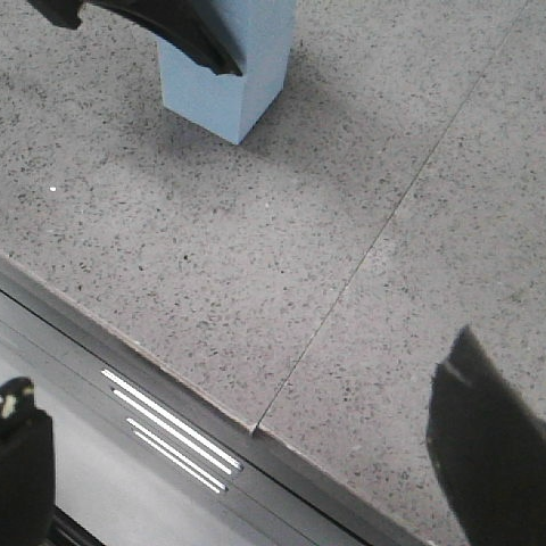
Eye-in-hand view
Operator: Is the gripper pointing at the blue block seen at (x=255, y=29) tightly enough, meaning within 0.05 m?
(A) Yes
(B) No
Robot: (B) No
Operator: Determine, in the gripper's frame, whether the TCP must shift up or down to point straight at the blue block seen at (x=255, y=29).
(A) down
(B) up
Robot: (B) up
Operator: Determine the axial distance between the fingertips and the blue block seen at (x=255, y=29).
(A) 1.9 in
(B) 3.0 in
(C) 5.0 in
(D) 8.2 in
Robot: (D) 8.2 in
